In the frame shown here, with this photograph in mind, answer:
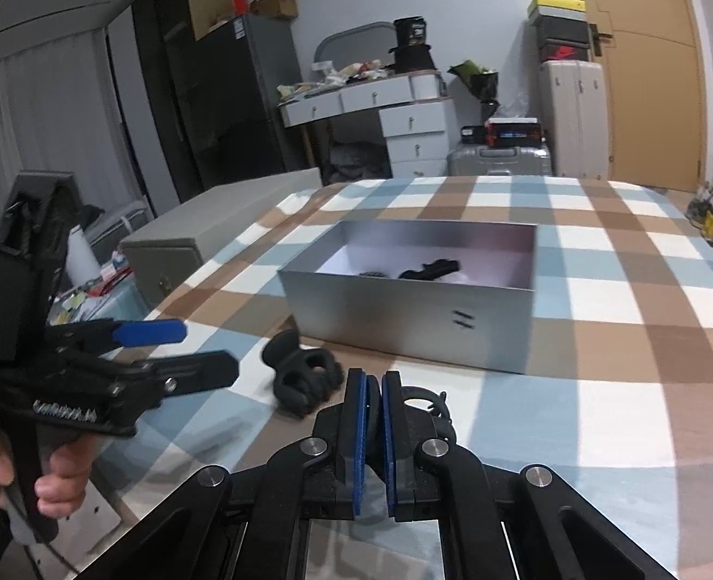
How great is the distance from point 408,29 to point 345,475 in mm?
1851

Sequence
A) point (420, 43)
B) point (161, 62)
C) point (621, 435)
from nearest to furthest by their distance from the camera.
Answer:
1. point (621, 435)
2. point (420, 43)
3. point (161, 62)

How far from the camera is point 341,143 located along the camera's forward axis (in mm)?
2115

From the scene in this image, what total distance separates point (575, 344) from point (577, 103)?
5.012 ft

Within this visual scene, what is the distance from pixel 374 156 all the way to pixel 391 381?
80.81 inches

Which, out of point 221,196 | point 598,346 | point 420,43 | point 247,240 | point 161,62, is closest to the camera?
point 598,346

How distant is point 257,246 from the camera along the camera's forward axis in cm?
50.3

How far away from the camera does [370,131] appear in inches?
81.49

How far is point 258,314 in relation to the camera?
33.1 centimetres

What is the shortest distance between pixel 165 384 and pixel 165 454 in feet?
0.404

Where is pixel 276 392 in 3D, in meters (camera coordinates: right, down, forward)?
(-0.051, 0.065, 0.202)

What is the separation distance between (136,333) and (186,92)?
2.582 meters

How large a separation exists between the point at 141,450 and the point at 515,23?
2308 mm

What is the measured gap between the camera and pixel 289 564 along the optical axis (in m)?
0.045

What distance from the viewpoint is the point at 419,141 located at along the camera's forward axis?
1610mm

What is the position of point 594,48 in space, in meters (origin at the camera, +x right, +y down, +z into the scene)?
(1.371, -1.439, 1.195)

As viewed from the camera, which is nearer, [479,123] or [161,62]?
[479,123]

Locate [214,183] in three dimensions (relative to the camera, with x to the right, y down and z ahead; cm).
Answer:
(-111.3, -82.8, 235.3)

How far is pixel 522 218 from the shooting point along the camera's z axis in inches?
15.38

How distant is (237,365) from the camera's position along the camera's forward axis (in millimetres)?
156

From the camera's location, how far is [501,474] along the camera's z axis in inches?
2.65

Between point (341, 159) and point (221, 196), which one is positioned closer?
point (221, 196)

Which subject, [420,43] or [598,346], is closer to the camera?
[598,346]
